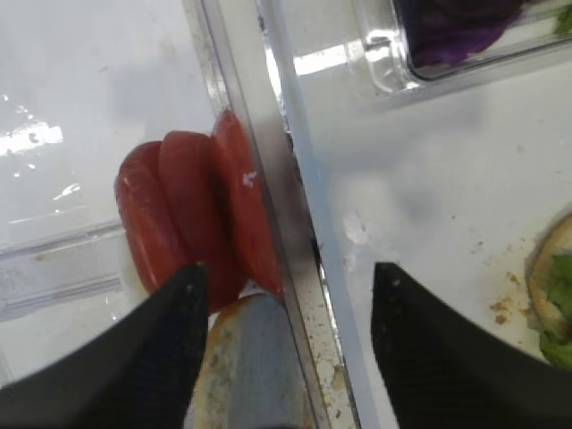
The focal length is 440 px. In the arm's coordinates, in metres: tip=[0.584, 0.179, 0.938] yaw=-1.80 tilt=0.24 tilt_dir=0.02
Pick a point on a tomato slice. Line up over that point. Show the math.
Tomato slice: at (255, 250)
Going straight down, the gripper lands at: (299, 218)
Offset right in the image ≈ -0.016 m
Offset up in the image ≈ -0.001 m
Image right, in the arm's axes = (cos(yaw), sin(yaw)) = (cos(-1.80), sin(-1.80)) = (-0.227, -0.974)
Image up, in the arm's axes = (-sin(yaw), cos(yaw)) = (0.974, -0.227)
Move = offset right × image right + offset up × image up = -0.016 × (-0.227, -0.974) + (-0.001) × (0.974, -0.227) = (0.003, 0.016) m
New position = tip + move = (0.584, 0.179) + (0.003, 0.016) = (0.587, 0.195) m
Distance to move = √(0.003² + 0.016²) = 0.016 m
Lined up already (within 0.02 m)? 0.016 < 0.02, so yes
